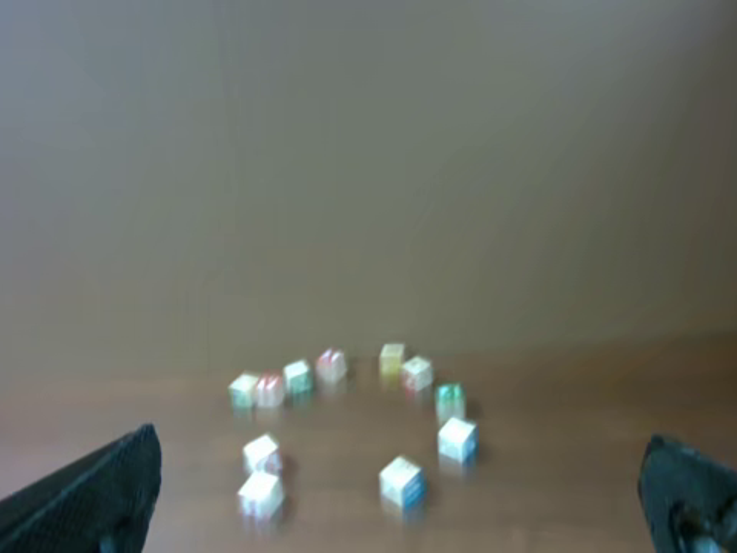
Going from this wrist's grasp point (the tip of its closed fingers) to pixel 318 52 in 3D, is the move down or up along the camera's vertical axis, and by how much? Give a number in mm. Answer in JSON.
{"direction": "up", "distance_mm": 288}

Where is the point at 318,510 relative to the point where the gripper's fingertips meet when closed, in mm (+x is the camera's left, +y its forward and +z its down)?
(54, 400, 197)

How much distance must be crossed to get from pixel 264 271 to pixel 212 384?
0.19 m

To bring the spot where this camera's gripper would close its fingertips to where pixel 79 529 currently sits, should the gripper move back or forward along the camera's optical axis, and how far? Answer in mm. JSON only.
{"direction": "back", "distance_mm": 20}

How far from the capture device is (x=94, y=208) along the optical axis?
26.32 inches

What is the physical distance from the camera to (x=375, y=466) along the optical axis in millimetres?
535

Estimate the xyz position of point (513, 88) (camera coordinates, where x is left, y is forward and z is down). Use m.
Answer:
(-0.168, 0.562, -0.217)

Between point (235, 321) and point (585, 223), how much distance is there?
49.4 cm

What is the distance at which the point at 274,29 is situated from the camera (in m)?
0.56

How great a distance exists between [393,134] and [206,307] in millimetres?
356

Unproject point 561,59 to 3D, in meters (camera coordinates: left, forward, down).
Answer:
(-0.218, 0.545, -0.245)

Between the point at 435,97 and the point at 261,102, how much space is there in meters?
0.20

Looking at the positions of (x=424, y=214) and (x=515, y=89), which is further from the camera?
(x=424, y=214)

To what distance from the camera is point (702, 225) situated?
23.70 inches

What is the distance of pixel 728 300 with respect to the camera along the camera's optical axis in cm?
63.9

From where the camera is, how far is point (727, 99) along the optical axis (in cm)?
54.3

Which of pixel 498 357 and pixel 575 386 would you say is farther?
pixel 498 357

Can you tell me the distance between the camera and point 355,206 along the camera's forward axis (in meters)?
0.64

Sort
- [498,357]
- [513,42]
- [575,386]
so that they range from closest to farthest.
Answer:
[513,42] < [575,386] < [498,357]

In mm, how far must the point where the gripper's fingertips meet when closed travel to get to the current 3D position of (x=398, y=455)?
478

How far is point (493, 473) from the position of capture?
1.641 ft

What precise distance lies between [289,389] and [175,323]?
19.7cm

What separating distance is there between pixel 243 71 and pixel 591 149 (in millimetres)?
421

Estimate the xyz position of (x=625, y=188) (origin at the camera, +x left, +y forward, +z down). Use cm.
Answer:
(-31.9, 59.4, -10.9)

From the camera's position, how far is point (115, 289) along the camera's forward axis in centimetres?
71.7

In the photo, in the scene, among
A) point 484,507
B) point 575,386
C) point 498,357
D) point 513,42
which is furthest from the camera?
point 498,357

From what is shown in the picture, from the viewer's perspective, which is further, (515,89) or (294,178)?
(294,178)
